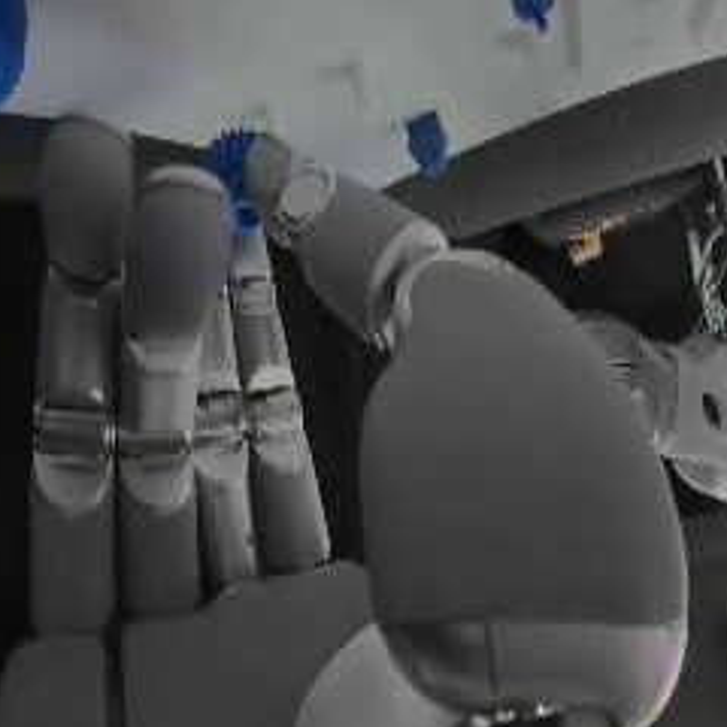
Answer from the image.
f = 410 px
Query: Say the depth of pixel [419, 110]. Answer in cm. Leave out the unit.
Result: 19.5
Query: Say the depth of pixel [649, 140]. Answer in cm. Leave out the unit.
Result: 34.9
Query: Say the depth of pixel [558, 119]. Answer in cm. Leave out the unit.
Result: 26.1
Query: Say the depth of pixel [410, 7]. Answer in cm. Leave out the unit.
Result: 11.8
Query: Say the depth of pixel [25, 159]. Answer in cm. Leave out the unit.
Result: 12.4
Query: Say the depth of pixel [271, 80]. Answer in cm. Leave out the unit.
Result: 13.8
